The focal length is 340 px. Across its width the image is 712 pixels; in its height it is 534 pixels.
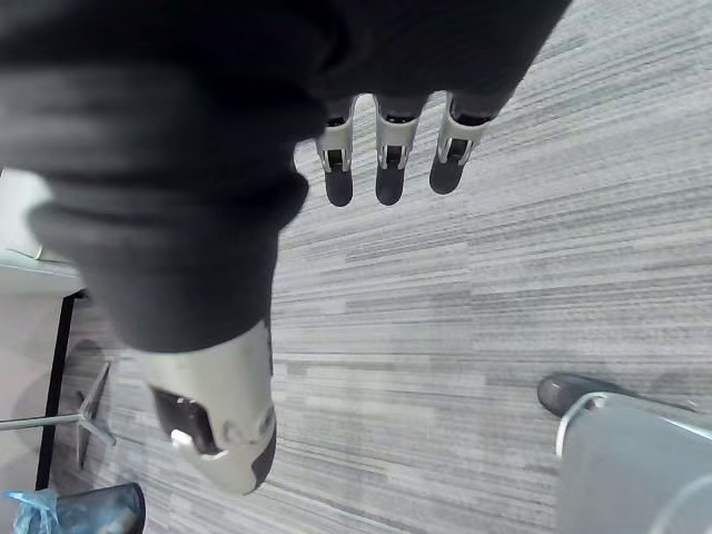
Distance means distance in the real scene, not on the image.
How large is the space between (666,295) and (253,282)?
577mm

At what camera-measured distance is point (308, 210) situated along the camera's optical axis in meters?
0.842

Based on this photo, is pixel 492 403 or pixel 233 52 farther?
pixel 492 403

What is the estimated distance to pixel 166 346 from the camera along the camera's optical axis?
5.5 cm

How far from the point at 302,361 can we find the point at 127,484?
84.0 centimetres

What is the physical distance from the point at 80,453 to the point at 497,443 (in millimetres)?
1580

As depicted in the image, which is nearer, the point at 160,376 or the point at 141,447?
the point at 160,376

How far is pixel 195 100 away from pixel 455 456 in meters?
0.615

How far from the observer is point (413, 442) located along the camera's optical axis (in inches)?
22.88

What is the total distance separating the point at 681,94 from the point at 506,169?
9.38 inches

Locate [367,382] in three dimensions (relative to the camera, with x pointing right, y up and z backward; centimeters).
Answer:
(4.0, -20.1, -65.3)

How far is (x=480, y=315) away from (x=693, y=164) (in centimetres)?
34.6

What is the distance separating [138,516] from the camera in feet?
3.329

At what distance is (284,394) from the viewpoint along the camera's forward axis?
2.538ft

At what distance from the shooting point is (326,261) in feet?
2.539

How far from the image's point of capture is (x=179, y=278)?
5.0cm

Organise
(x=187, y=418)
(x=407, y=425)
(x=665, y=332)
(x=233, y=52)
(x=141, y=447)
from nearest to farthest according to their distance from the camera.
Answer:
1. (x=233, y=52)
2. (x=187, y=418)
3. (x=665, y=332)
4. (x=407, y=425)
5. (x=141, y=447)

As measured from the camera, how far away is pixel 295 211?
63 millimetres

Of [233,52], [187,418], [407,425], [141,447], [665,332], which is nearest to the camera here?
[233,52]

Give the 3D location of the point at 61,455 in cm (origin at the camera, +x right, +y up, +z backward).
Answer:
(-124.6, -77.4, -145.2)

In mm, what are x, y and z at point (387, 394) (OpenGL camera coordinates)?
(75, -215, -625)

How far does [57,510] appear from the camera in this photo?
96.4 cm
